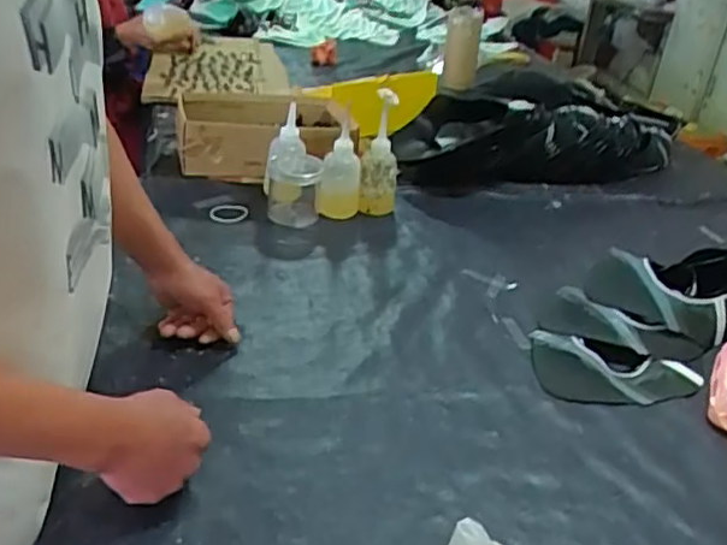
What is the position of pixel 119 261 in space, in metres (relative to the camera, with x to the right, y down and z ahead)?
(-0.283, -0.013, 0.849)

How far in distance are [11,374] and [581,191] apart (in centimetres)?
110.5

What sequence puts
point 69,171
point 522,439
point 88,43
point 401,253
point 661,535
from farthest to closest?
point 401,253, point 522,439, point 661,535, point 88,43, point 69,171

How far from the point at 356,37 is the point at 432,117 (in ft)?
3.270

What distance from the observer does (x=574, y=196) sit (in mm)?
1323

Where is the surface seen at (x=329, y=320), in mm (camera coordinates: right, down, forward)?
(-42, 59, 898)

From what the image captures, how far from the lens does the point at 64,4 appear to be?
502 millimetres

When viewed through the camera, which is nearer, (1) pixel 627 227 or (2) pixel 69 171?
(2) pixel 69 171

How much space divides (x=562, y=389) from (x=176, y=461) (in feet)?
1.472

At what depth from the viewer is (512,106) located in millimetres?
1205

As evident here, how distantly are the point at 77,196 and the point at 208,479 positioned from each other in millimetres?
273

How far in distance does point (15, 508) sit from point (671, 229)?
3.506 ft

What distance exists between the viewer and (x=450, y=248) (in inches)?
43.27

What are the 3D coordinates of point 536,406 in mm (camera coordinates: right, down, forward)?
(188, 146, 799)

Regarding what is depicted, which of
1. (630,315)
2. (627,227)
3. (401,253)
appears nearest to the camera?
(630,315)

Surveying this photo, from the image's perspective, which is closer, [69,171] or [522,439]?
[69,171]

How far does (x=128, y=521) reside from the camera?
0.600 m

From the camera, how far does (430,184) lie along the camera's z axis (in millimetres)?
1272

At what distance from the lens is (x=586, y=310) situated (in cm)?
92.4

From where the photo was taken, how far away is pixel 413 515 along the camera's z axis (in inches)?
25.38

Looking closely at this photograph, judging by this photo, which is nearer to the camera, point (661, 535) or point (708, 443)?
point (661, 535)

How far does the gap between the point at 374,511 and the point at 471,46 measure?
142.0 cm

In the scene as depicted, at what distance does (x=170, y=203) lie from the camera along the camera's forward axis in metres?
1.116
